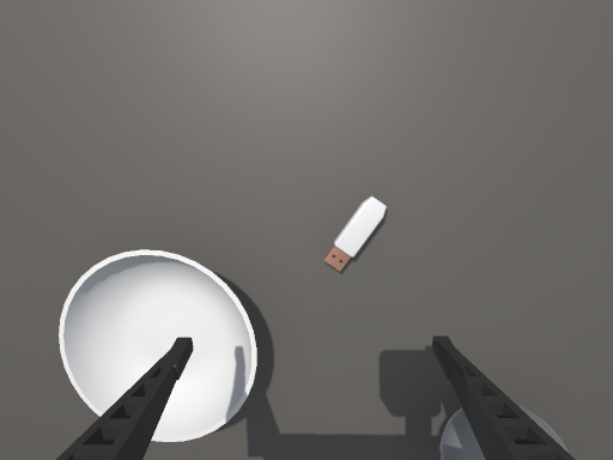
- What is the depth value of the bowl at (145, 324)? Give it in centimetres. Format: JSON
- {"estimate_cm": 23.8}
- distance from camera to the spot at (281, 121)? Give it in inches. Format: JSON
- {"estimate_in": 8.4}
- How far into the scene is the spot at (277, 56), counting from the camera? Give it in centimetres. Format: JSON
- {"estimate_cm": 20.8}
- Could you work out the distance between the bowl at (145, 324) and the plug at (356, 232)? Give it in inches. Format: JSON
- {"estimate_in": 6.0}
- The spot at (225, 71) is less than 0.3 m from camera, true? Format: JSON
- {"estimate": true}
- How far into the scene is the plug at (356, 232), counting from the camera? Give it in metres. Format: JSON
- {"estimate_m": 0.209}
